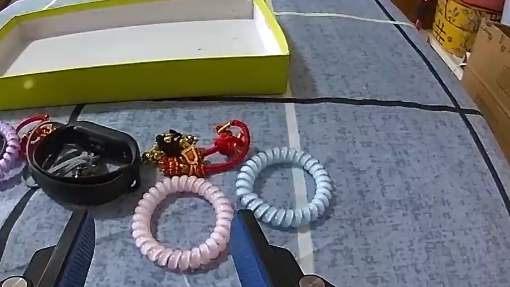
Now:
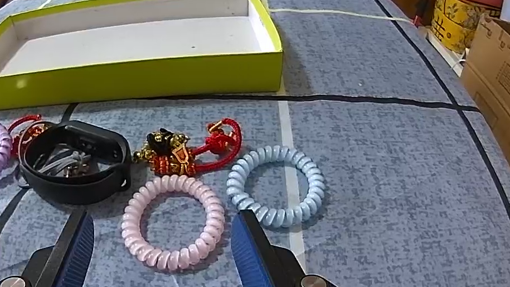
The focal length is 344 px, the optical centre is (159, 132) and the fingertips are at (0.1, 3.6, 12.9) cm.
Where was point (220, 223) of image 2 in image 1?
[229, 223]
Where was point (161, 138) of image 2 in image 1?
[170, 139]
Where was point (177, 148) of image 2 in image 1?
[186, 149]
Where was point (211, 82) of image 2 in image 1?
[218, 84]
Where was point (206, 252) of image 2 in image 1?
[217, 251]
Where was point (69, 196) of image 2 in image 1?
[78, 197]
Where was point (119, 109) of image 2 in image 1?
[127, 110]
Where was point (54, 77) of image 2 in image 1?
[60, 78]
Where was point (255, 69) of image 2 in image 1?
[261, 71]
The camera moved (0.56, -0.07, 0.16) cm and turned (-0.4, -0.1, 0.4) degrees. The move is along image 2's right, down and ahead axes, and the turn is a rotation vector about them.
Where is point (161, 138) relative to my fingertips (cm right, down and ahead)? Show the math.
In image 1: (170, 139)
Lens distortion: small
Corrected for the turn = (170, 139) rotated by (0.4, 0.1, -0.4) degrees = (171, 137)
Shift in x = 171 - 161 = 10 px
Pixels from centre = 171 - 159 = 12 px
Depth = (focal length · move right - pixels from centre · move ahead) / shift = (344 · 0.56 - 12 · 0.16) / 10 = (192.64 - 1.92) / 10 = 190.72 / 10 = 19.1 cm
Right of the camera = (x - centre x) · depth / focal length = (161 - 159) · 19.1 / 344 = 0.1 cm
Down from the camera = (y - centre y) · depth / focal length = (138 - 132) · 19.1 / 344 = 0.3 cm
Offset = (right, down, depth) - fingertips = (0.1, 0.3, 19.1) - (0.1, 3.6, 12.9) = (0.0, -3.3, 6.2) cm
Between the fingers? no
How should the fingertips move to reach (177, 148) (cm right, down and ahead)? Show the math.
In image 1: (186, 149)
Lens distortion: small
Corrected for the turn = (186, 149) rotated by (0.4, 0.1, -0.4) degrees = (187, 146)
Shift in x = 187 - 177 = 10 px
Pixels from centre = 187 - 159 = 28 px
Depth = (focal length · move right - pixels from centre · move ahead) / shift = (344 · 0.56 - 28 · 0.16) / 10 = (192.64 - 4.48) / 10 = 188.16 / 10 = 18.8 cm
Right of the camera = (x - centre x) · depth / focal length = (177 - 159) · 18.8 / 344 = 1.0 cm
Down from the camera = (y - centre y) · depth / focal length = (148 - 132) · 18.8 / 344 = 0.9 cm
Offset = (right, down, depth) - fingertips = (1.0, 0.9, 18.8) - (0.1, 3.6, 12.9) = (0.9, -2.7, 5.9) cm
Between the fingers? no
